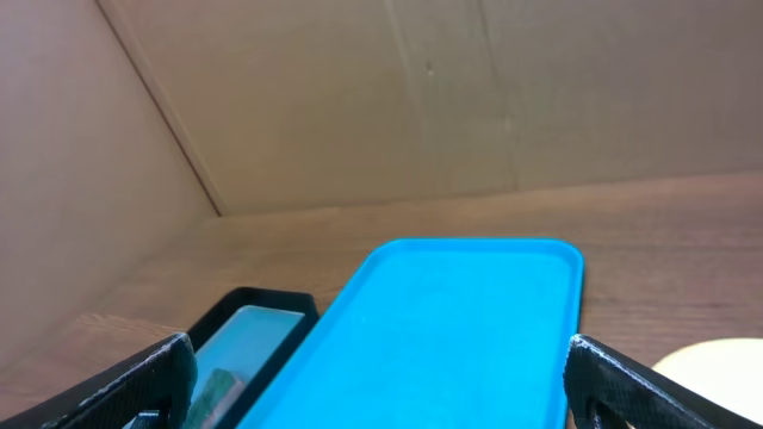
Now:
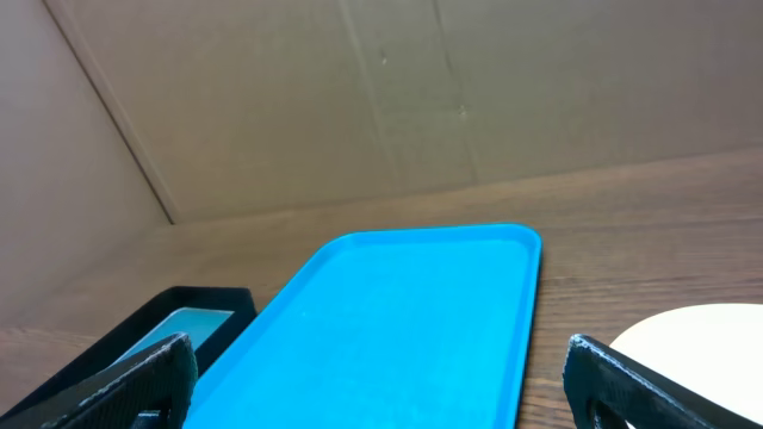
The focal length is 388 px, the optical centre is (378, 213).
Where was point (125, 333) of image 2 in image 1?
[202, 328]
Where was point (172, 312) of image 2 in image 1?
[238, 309]
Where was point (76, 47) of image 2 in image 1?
[131, 51]
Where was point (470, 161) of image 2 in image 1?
[511, 168]
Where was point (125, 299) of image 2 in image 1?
[191, 292]
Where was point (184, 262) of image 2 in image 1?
[239, 257]
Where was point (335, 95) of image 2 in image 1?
[381, 103]
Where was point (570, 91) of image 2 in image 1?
[614, 106]
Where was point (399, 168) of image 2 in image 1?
[441, 173]
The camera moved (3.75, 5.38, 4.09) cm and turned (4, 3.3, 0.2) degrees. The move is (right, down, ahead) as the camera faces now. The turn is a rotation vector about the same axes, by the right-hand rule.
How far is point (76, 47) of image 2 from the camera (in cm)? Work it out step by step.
Match in image 1: (131, 51)
Lens distortion: small
Without the rotation = (131, 51) rotated by (-4, -3.3, -0.2) degrees = (105, 77)
Disparity in y = 77 - 47 = 30 px
Pixels from centre = 77 - 213 = -136 px
Depth = (focal length * move down - pixels from centre * move ahead) / disparity = (388 * 5.38 - (-136) * 4.09) / 30 = (2087.44 - (-556.24)) / 30 = 2643.68 / 30 = 88.1 cm
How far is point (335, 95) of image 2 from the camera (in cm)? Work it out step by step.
Match in image 1: (381, 103)
Lens distortion: small
Without the rotation = (381, 103) rotated by (-4, -3.3, -0.2) degrees = (358, 132)
Disparity in y = 132 - 95 = 37 px
Pixels from centre = 132 - 213 = -81 px
Depth = (focal length * move down - pixels from centre * move ahead) / disparity = (388 * 5.38 - (-81) * 4.09) / 37 = (2087.44 - (-331.29)) / 37 = 2418.73 / 37 = 65.4 cm
